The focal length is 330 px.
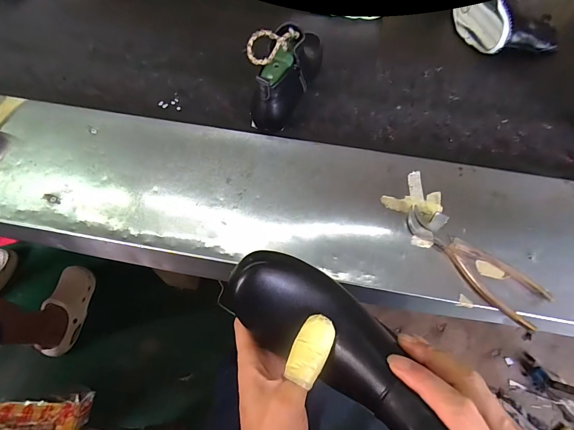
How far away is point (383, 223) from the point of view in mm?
463

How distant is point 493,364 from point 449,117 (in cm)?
74.0

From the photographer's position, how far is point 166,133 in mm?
537

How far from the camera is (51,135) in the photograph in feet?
1.749

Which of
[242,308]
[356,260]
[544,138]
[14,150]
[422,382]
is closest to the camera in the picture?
[422,382]

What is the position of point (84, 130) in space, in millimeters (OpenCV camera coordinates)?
(-328, -136, 536)

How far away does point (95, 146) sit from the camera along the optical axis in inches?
20.63

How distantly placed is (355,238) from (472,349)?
2.579 ft

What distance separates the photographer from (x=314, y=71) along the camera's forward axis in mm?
621

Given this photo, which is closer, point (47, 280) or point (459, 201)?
point (459, 201)

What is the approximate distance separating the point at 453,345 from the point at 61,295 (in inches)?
46.90

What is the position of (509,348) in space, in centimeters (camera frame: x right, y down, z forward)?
(64.7, 38.7, 96.3)

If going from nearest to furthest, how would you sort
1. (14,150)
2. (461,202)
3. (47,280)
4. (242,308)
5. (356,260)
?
(242,308) < (356,260) < (461,202) < (14,150) < (47,280)

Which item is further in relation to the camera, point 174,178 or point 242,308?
point 174,178

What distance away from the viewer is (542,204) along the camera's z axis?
18.95 inches

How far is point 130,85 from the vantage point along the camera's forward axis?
638 millimetres

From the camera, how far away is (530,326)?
1.279 ft

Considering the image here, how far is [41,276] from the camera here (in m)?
1.231

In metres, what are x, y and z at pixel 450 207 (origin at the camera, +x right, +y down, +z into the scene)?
(0.236, -0.011, 0.477)

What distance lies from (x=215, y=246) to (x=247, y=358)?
7.21 inches

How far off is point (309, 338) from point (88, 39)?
2.608 ft

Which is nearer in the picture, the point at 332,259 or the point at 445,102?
the point at 332,259

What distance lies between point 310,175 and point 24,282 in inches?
48.17
